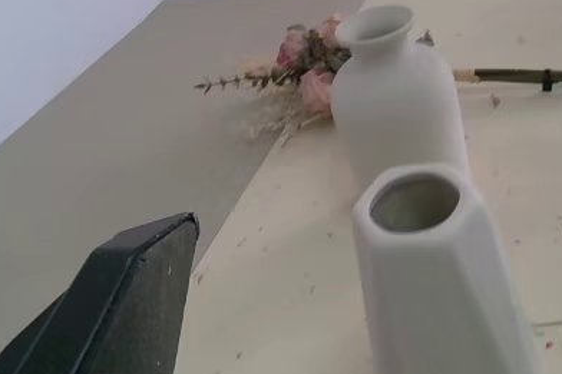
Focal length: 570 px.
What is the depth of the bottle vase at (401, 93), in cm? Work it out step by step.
True size ≈ 7.3 cm
Opposite edges: (332, 103), (455, 87)
Apparent size = √((455 − 332)² + (103 − 87)²) = 124 px
Depth = focal length × true size ÷ apparent size = 570 × 7.3 ÷ 124 = 33.6 cm
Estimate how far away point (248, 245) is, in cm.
42.0
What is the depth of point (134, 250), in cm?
8.0
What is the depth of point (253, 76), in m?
0.54
